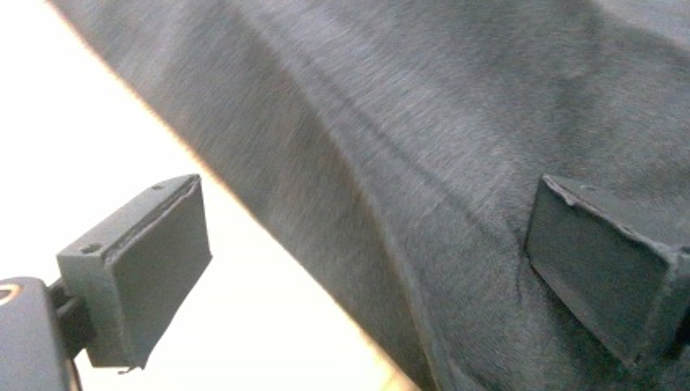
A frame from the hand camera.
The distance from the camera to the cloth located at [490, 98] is 158 mm.
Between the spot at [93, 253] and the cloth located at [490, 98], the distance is 156 mm.
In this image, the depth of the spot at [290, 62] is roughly 161 mm.
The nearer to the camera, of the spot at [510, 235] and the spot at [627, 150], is the spot at [510, 235].
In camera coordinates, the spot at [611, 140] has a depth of 137 mm.
